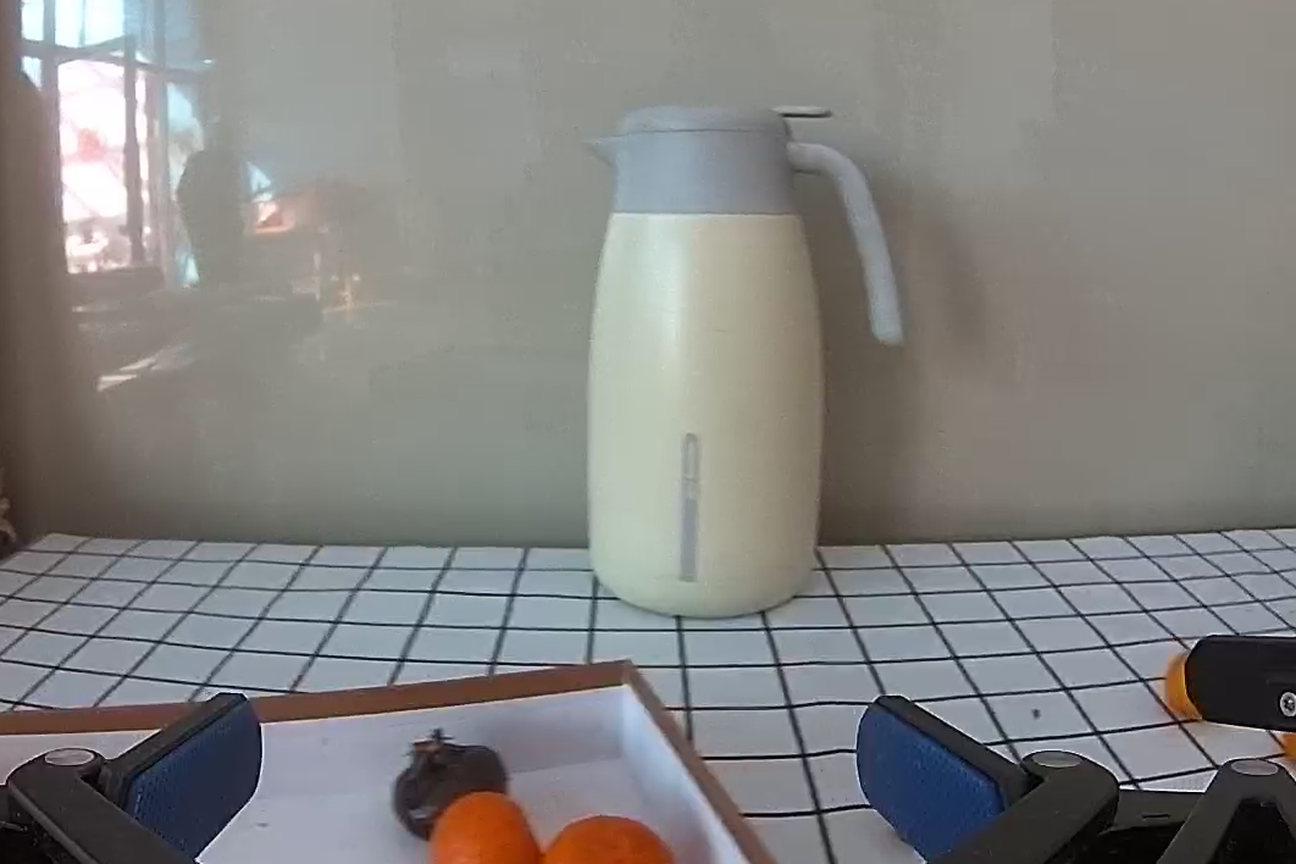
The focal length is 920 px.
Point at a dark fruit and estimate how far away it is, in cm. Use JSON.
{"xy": [448, 781], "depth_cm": 30.7}
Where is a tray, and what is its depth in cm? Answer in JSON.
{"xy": [723, 830], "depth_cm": 26.1}
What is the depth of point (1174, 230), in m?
0.533
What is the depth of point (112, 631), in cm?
47.9
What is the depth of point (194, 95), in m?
0.572
